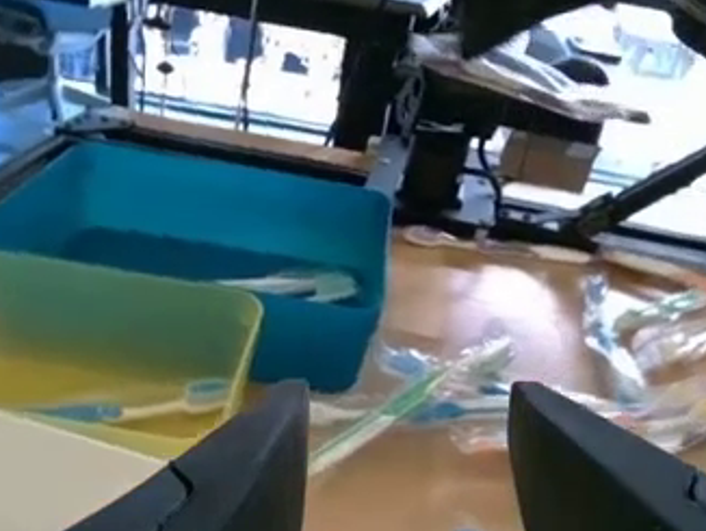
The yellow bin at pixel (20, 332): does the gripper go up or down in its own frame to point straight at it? down
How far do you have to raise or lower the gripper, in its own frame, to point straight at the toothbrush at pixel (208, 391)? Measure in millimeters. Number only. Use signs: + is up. -135
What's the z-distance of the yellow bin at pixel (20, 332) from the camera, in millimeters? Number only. 416
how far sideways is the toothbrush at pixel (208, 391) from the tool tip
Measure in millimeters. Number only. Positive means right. -87
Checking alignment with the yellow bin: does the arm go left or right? left
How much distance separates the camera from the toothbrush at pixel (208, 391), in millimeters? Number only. 398
